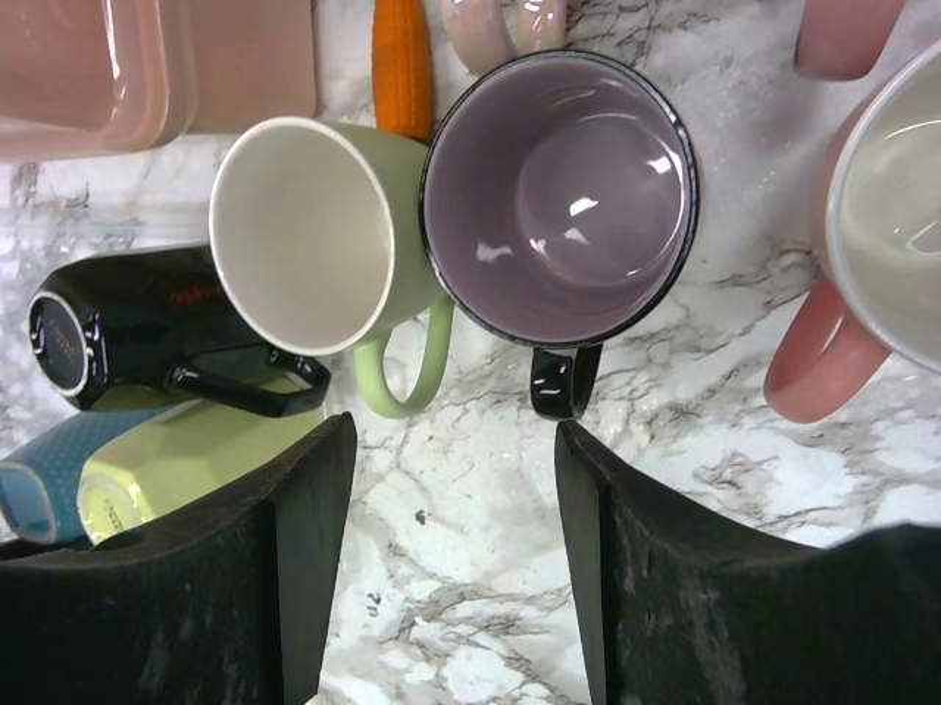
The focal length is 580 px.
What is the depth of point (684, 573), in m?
0.057
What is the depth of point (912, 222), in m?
0.210
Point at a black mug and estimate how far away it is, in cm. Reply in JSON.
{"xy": [138, 329], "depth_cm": 24.7}
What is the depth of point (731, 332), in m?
0.245
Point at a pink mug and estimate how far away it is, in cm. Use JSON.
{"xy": [874, 304], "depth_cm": 13.8}
